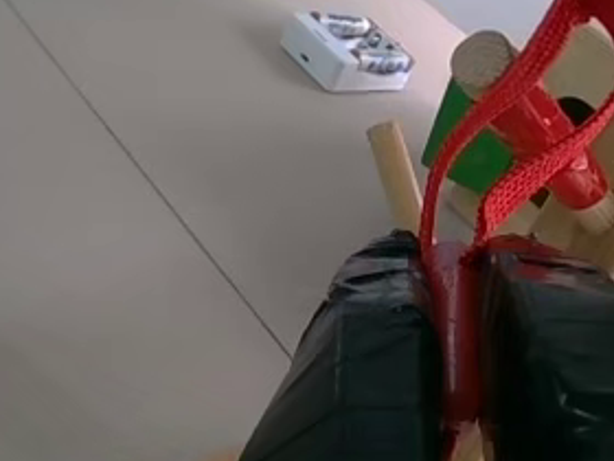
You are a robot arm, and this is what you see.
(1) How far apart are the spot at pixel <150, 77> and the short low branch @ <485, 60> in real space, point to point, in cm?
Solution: 36.1 centimeters
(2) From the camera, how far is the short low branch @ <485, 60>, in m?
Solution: Roughly 0.099 meters from the viewpoint.
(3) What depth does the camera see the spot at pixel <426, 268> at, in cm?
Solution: Roughly 8.9 centimeters from the viewpoint.
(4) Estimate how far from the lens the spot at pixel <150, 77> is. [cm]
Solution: Somewhere near 44.1 centimeters.
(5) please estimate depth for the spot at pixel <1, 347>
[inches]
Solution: 10.9 inches, roughly.
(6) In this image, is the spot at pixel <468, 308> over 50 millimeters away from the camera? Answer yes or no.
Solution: yes
